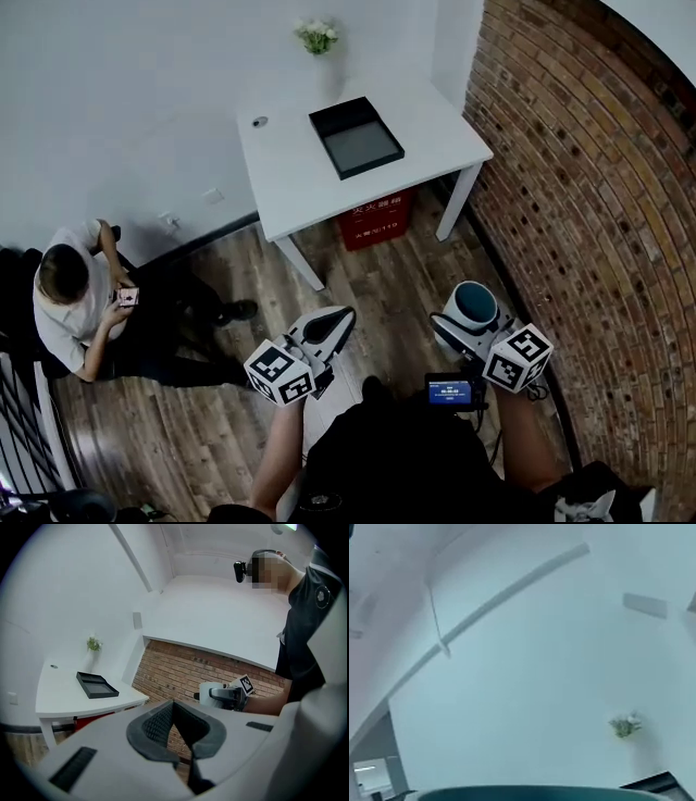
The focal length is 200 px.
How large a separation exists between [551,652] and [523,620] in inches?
11.82

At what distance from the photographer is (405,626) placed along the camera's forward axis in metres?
1.924

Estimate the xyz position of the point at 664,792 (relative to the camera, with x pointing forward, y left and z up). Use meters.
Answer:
(0.474, -0.488, -0.409)

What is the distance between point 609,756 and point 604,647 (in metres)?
0.580

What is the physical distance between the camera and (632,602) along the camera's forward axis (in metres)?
0.960

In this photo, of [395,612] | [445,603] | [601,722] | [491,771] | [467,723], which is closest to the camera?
[601,722]

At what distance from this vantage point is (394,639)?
1.985 m

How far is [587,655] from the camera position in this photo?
107.1cm

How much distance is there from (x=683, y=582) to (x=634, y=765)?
864 millimetres

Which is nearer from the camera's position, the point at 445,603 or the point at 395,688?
the point at 445,603

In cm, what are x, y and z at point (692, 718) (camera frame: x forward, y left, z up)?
(73.5, -81.1, -21.3)

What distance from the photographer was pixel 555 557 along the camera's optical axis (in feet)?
4.184

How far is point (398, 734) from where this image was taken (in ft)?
5.734

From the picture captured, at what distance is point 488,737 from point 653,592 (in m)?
1.236

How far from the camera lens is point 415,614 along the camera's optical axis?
1865mm

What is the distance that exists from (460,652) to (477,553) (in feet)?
2.718

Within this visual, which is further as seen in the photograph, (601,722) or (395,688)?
(395,688)

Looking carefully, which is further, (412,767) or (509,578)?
(412,767)

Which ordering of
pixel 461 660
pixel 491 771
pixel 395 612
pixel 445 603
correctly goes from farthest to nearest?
pixel 395 612 → pixel 445 603 → pixel 461 660 → pixel 491 771

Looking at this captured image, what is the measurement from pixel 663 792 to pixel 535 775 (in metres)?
0.721

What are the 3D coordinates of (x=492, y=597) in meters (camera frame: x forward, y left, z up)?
(1.429, 0.208, 0.453)

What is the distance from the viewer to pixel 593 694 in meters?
0.995

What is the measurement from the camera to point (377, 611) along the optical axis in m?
2.376
